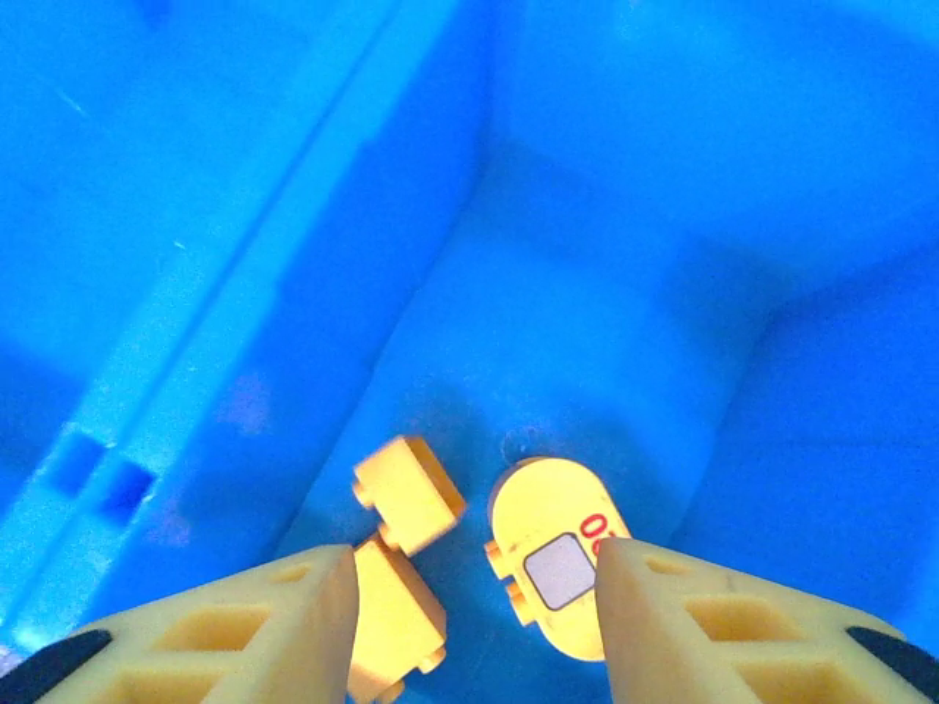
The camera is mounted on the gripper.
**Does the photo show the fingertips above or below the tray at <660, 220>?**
below

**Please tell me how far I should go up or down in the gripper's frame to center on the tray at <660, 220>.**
up: 2.2cm

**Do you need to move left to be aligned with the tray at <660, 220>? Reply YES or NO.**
NO

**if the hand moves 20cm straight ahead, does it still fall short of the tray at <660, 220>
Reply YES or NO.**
NO

